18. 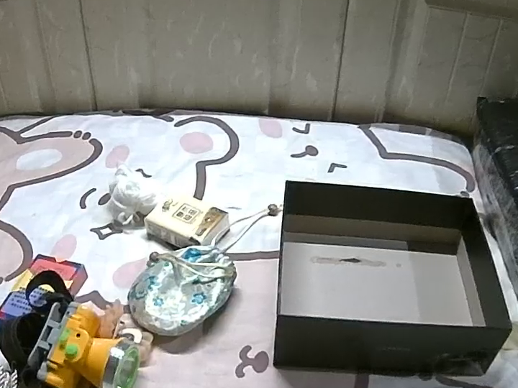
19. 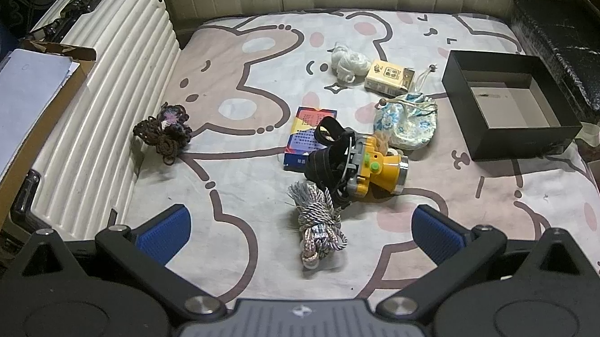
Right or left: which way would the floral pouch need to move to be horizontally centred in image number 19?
left
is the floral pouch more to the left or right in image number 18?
left
